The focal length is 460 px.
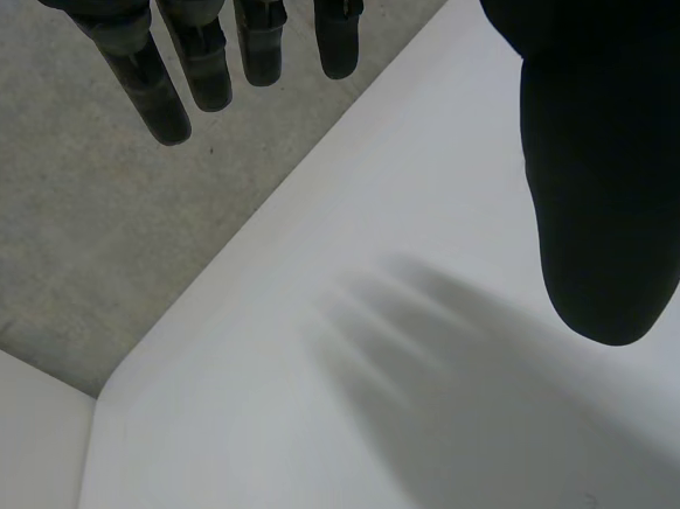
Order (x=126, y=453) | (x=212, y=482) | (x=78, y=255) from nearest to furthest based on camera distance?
(x=212, y=482) < (x=126, y=453) < (x=78, y=255)

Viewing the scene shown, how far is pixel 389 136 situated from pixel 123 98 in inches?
13.10

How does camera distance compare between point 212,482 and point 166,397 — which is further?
point 166,397

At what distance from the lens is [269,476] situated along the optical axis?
319 mm

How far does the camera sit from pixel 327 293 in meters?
0.396

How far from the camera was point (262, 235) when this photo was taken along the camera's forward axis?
0.578m

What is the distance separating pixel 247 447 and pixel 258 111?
1.470 ft

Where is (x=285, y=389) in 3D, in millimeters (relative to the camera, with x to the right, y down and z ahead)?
(-42, 104, 356)

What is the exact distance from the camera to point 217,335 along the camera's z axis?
481 mm

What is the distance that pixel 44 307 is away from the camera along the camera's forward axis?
0.588 meters

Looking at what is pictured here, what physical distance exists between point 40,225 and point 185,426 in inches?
13.11

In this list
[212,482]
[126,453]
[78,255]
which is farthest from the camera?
[78,255]

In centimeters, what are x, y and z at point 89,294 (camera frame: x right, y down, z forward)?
(-32.6, 5.2, 60.4)

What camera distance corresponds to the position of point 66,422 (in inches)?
21.04

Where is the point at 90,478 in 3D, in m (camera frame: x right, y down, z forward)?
(-0.252, 0.226, 0.468)

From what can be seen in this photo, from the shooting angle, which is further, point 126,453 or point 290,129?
point 290,129

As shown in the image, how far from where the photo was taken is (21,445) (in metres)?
0.461

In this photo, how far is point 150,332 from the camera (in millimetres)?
631

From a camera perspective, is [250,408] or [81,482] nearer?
[250,408]

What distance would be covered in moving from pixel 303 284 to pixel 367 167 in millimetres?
150

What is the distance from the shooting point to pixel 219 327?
49.4cm

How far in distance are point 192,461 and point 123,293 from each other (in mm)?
320

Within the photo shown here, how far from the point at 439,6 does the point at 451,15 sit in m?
0.074
